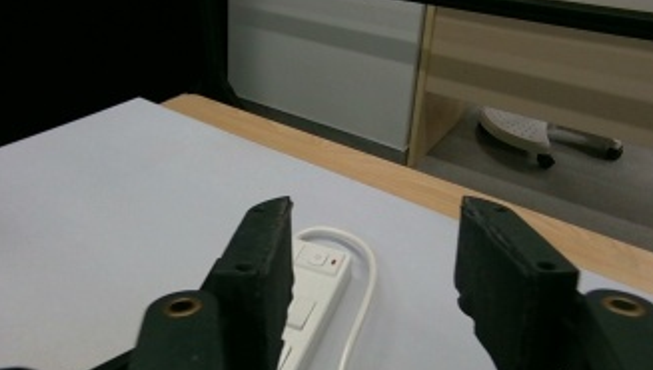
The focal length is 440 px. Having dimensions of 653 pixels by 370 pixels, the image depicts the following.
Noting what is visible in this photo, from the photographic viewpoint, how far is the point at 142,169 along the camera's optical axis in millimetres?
529

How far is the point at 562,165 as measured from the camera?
1.811 metres

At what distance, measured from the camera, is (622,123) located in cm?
128.1

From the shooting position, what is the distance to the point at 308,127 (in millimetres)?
1898

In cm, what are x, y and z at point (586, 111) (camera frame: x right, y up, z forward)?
(80.3, 22.8, 132.3)

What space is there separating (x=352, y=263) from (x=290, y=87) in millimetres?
1563

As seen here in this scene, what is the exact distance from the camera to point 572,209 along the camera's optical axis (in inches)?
60.77

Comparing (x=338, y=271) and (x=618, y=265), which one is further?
(x=618, y=265)

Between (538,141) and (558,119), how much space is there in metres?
0.408

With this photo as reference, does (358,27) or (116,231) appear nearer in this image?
(116,231)

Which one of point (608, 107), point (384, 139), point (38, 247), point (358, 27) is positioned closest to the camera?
point (38, 247)

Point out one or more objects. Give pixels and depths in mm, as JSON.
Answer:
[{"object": "power strip", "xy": [302, 301], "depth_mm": 327}]

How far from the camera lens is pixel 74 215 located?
1.483 ft

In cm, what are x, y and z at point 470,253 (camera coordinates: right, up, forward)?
(3.1, -1.5, 9.2)

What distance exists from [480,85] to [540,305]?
5.007 ft

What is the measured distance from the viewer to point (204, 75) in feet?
5.230

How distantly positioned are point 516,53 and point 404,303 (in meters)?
1.240

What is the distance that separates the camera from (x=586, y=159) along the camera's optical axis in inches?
73.25
